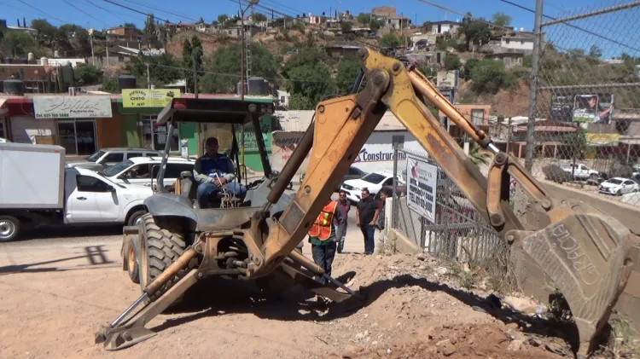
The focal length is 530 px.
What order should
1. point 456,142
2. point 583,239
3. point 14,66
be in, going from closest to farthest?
point 583,239, point 456,142, point 14,66

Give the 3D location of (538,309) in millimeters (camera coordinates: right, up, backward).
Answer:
(2261, -1340, -5457)

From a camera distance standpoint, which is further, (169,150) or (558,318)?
(169,150)

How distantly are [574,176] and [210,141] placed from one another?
4.52m

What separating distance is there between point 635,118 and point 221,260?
4.52 m

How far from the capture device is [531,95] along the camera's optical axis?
6.27 metres

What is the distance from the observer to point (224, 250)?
6270 mm

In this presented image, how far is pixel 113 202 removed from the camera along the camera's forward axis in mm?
12805

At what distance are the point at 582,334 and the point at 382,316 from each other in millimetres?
2681

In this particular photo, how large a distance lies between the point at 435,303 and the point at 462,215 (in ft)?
8.25

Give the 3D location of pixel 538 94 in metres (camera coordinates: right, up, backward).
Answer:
(2.57, 1.01, -6.23)

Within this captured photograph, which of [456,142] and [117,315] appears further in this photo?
[117,315]

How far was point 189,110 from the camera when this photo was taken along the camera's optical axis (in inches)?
253

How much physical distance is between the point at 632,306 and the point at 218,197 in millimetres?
4667

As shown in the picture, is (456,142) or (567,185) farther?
(567,185)

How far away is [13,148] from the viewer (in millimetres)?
11875

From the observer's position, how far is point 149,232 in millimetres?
6590

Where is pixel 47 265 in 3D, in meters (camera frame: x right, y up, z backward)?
(-4.93, -1.56, -9.56)

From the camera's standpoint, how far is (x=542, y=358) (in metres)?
4.03

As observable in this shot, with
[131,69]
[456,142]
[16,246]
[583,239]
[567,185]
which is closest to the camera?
[583,239]

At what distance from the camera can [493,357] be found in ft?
13.7

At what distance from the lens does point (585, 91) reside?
18.2 feet

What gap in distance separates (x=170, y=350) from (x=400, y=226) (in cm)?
628
